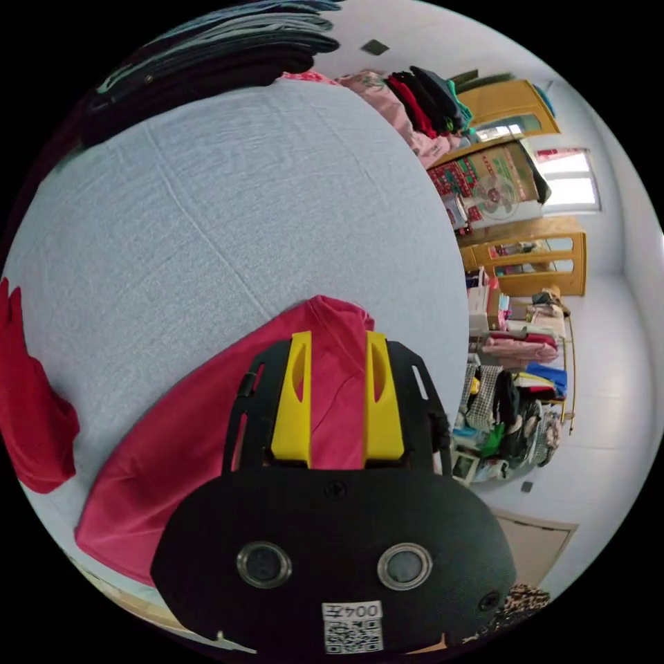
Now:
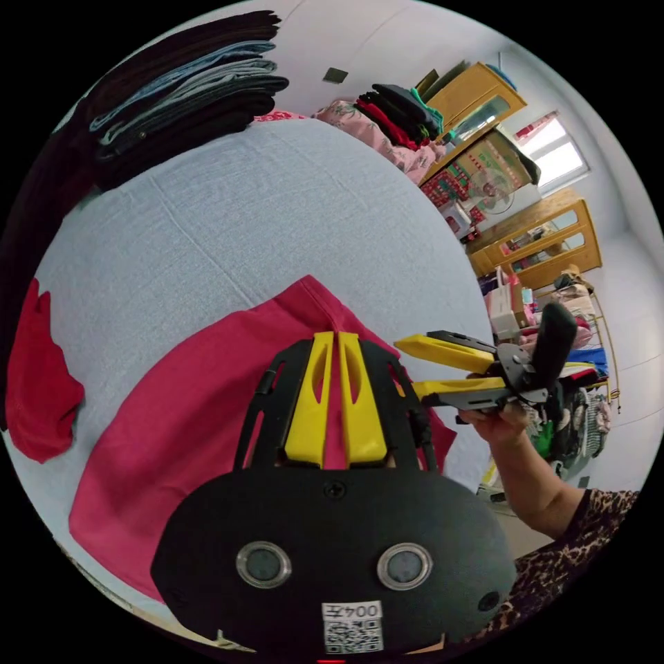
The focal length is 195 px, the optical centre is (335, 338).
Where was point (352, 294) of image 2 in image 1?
[363, 305]
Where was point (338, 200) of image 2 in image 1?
[362, 193]
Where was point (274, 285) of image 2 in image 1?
[290, 293]
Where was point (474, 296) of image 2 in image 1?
[462, 305]
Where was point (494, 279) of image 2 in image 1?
[475, 278]
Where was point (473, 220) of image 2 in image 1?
[469, 217]
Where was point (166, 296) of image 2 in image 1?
[164, 300]
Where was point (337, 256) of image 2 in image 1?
[354, 263]
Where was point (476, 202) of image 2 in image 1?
[478, 202]
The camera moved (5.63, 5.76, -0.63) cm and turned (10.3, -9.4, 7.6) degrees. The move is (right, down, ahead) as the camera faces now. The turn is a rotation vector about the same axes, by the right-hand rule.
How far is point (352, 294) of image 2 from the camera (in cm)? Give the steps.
Match in image 1: (363, 305)
Lens distortion: small
With the camera's turn undone = (363, 305) rotated by (-10.3, 9.4, -7.6) degrees = (394, 334)
Disparity in x = 394 - 352 = 42 px
Pixels from centre = 394 - 335 = 59 px
Depth = (focal length · move right - pixels from centre · move ahead) / disparity = (195 · 5.63 - 59 · (-0.63)) / 42 = (1097.85 - (-37.17)) / 42 = 1135.02 / 42 = 27.0 cm
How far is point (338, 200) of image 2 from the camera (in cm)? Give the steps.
Match in image 1: (362, 193)
Lens distortion: too large to triangulate
Estimated depth ≈ 30.4 cm
